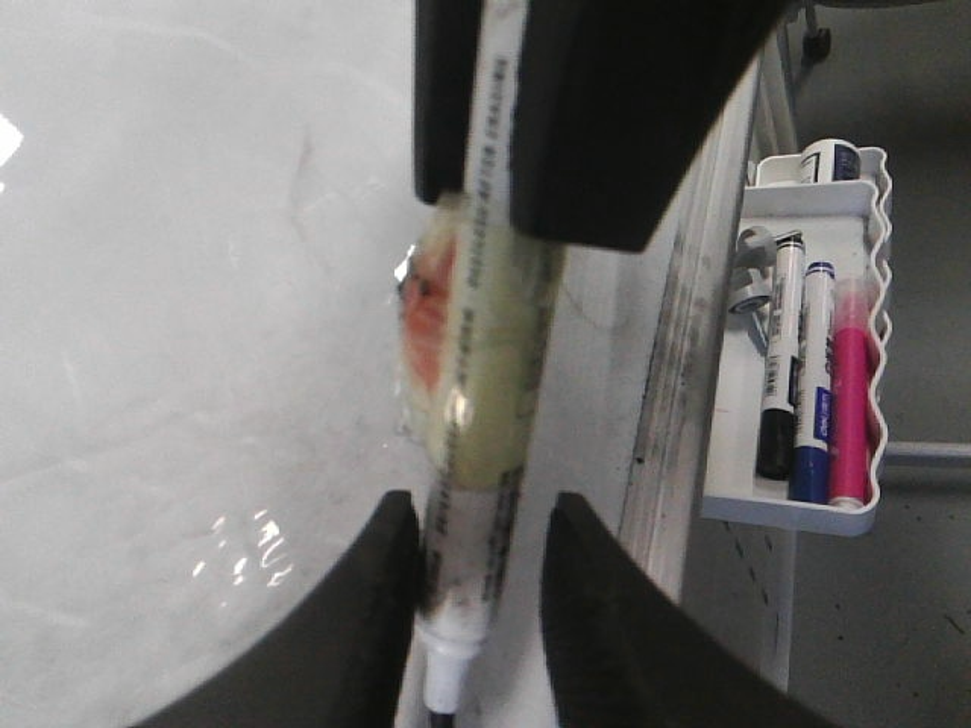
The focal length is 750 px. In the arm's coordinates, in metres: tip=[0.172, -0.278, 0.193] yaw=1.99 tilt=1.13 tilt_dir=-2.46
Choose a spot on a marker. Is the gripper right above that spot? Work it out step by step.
Marker: at (813, 402)
Spot straight below the gripper: (483, 546)
Offset right in the picture ≈ 0.058 m
Offset up in the picture ≈ 0.166 m
Picture right, in the arm's axes = (cos(yaw), sin(yaw)) = (cos(1.99), sin(1.99)) = (-0.407, 0.913)
Picture up, in the arm's axes = (-sin(yaw), cos(yaw)) = (-0.913, -0.407)
Move = offset right × picture right + offset up × picture up = 0.058 × (-0.407, 0.913) + 0.166 × (-0.913, -0.407) = (-0.175, -0.015) m
Goal = tip + move = (0.172, -0.278) + (-0.175, -0.015) = (-0.003, -0.293) m
Distance to move = √((-0.175)² + (-0.015)²) = 0.176 m
Lined up (within 0.02 m)? 0.176 ≥ 0.02, so no
